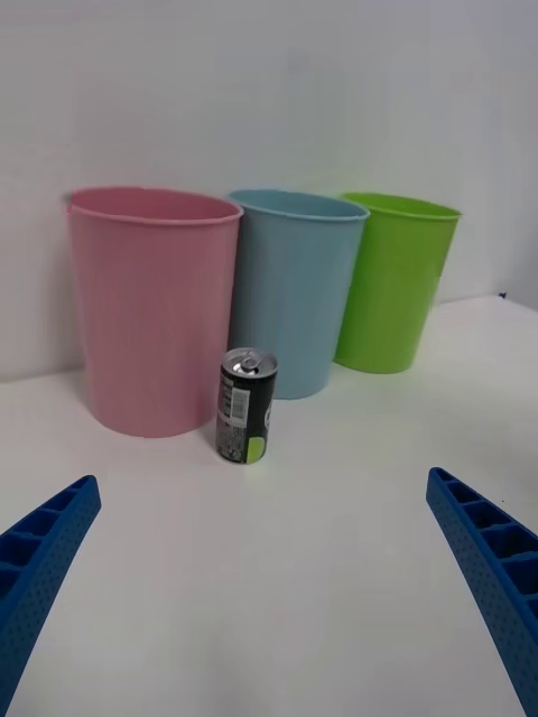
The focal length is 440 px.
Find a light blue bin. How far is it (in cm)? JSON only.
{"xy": [294, 270], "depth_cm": 46.3}
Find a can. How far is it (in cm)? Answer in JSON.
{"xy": [247, 384], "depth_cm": 39.0}
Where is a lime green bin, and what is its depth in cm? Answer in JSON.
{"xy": [402, 254], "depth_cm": 54.6}
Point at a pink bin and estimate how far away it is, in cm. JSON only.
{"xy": [154, 292], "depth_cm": 38.0}
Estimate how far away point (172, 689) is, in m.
0.250
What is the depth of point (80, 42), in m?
0.407
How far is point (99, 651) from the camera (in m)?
0.266
